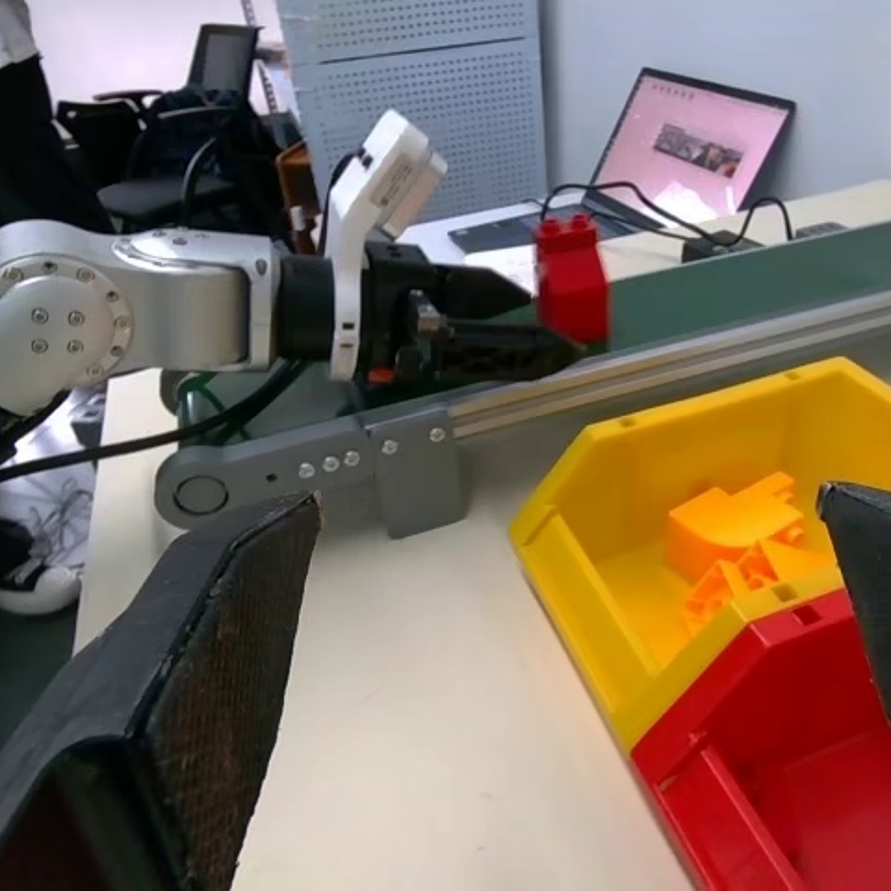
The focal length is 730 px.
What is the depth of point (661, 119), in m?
1.074
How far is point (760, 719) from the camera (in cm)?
23.1
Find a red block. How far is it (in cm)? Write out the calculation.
Location: (570, 277)
Edges: (537, 278), (606, 278)
Apparent span = 606 - 537 = 69 px
Actual span ≈ 3.5 cm
Depth = focal length · actual span / apparent span = 730 · 3.5 / 69 = 37.0 cm
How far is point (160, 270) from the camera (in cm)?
29.3
